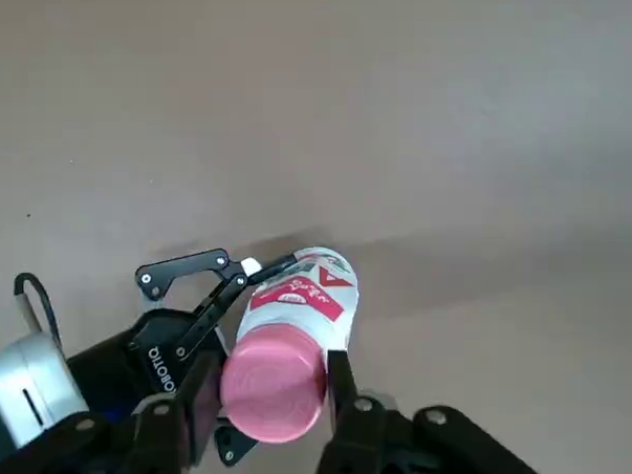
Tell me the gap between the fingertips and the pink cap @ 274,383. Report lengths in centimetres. 1.4 cm away.
